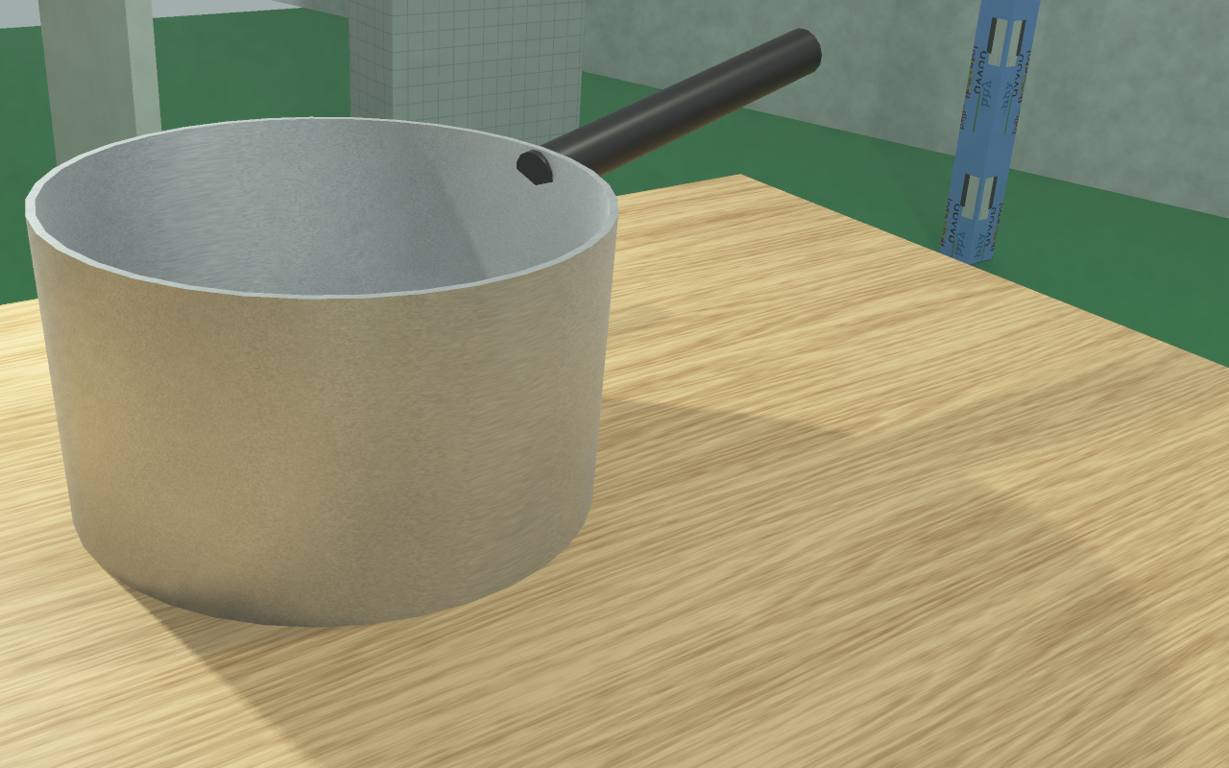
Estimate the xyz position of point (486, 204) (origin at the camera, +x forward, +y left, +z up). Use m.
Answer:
(0.578, 0.053, 0.074)

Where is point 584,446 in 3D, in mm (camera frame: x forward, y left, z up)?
(496, 11, -22)

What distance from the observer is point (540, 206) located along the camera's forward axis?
1.836ft

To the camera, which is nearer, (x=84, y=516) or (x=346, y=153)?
(x=84, y=516)

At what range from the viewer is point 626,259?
777mm

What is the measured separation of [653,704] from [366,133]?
10.90 inches

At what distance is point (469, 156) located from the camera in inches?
22.59

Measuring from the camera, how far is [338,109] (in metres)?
3.79

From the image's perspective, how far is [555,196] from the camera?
551 millimetres

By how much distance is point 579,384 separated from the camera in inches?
18.67

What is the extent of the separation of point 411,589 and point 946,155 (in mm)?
3493

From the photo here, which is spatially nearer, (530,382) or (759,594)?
(530,382)

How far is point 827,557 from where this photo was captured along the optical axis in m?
0.51

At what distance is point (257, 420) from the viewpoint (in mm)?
416

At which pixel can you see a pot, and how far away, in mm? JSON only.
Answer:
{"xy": [343, 395], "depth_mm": 415}

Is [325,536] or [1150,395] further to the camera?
[1150,395]

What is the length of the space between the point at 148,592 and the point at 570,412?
15.1 cm

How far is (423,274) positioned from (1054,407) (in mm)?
290
